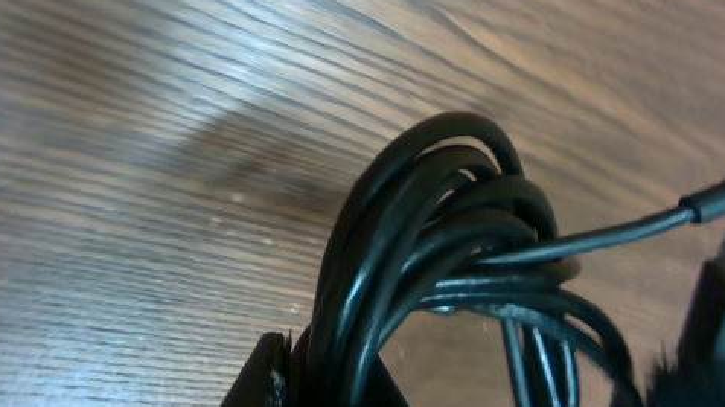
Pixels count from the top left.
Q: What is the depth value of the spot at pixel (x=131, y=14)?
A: Looking through the camera, the spot at pixel (x=131, y=14) is about 138 mm away.
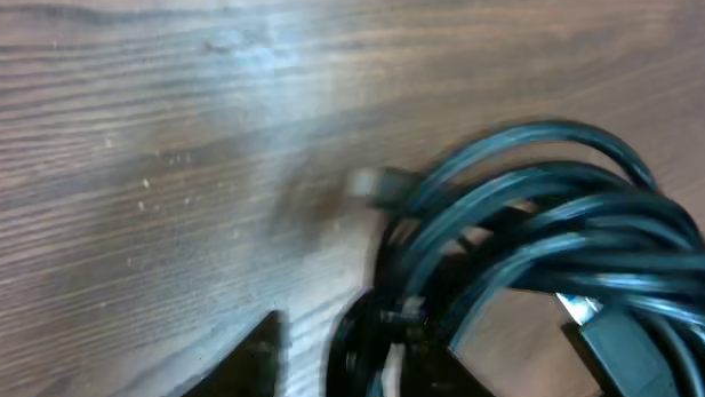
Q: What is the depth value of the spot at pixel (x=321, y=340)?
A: Looking through the camera, the spot at pixel (x=321, y=340) is about 216 mm away.
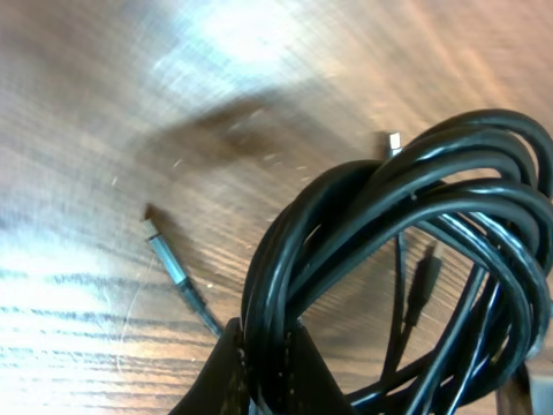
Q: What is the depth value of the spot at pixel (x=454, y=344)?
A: Looking through the camera, the spot at pixel (x=454, y=344) is about 124 mm away.
